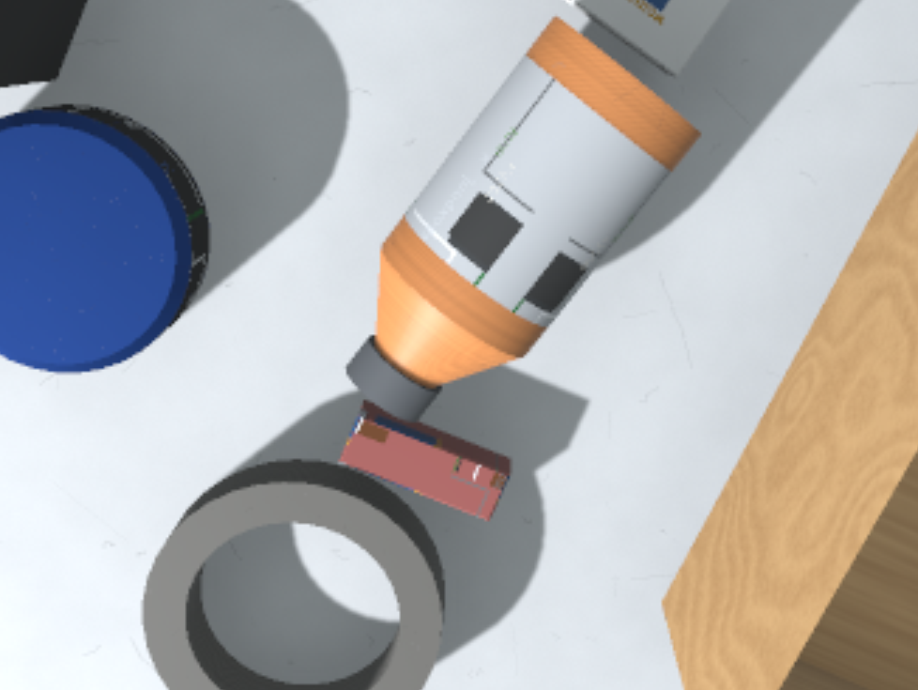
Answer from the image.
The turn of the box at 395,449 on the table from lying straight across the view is 23°.
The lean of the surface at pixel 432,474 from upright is 90°.
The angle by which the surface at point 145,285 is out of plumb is 90°.
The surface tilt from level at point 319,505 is 0°.
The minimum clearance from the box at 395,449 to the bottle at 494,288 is 1.1 cm.
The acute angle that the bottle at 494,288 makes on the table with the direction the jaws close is 51°.
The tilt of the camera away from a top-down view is 14°.
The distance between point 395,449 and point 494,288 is 8.4 cm.
